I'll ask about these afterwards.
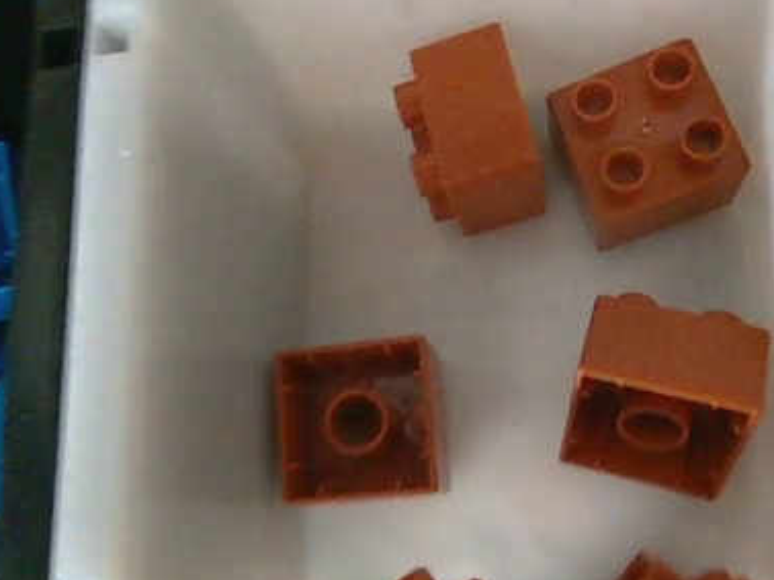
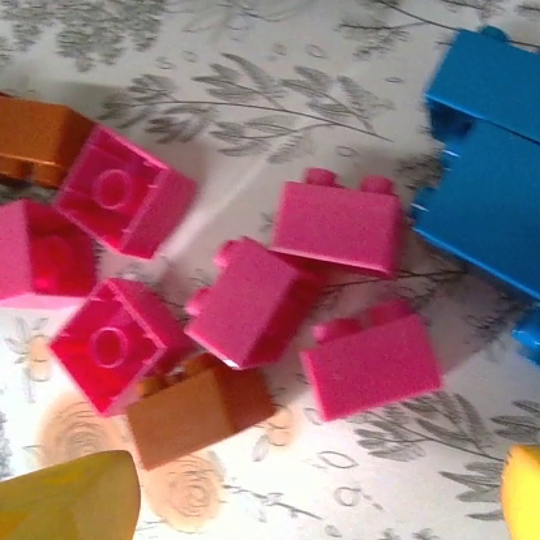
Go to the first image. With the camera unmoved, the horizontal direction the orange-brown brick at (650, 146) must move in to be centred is left.
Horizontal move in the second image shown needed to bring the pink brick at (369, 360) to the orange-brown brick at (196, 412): left.
